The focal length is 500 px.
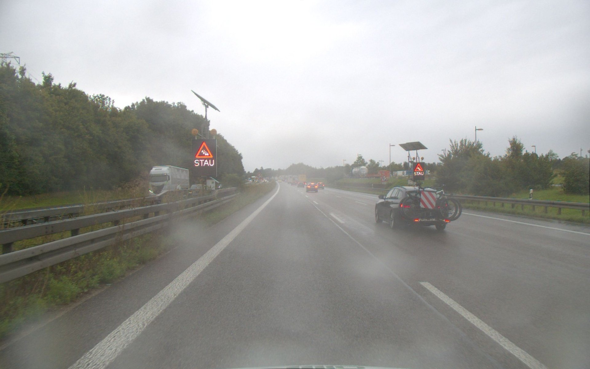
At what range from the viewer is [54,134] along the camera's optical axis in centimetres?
5669

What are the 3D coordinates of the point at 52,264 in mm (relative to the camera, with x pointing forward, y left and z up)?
(6622, 3300, -1054)

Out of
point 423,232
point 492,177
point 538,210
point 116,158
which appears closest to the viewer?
point 423,232

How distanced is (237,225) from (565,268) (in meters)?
11.6

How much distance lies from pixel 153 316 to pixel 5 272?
5.58ft

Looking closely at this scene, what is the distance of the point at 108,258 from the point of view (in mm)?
7889

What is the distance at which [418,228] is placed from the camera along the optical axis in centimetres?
1455

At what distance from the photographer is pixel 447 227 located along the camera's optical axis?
1477 centimetres

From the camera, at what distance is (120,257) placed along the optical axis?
8378 mm

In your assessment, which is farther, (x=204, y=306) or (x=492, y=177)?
(x=492, y=177)

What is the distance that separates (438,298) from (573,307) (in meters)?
1.68

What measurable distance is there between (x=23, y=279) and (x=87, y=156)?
63933 millimetres

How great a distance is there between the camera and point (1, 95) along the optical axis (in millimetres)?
50175

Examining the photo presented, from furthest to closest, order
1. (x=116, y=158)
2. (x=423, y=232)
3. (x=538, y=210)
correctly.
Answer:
(x=116, y=158) > (x=538, y=210) > (x=423, y=232)

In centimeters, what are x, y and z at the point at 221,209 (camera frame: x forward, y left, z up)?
(2299, 363, -125)

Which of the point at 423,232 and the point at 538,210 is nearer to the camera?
the point at 423,232

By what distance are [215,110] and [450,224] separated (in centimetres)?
1902

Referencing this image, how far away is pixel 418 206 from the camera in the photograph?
49.0 feet

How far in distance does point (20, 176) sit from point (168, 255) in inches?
1821

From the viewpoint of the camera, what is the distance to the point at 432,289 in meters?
7.44

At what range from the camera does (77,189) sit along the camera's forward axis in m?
64.9

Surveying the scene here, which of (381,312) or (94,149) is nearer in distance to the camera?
(381,312)

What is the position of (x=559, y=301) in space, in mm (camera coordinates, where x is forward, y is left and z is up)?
(6730, -3519, -1549)
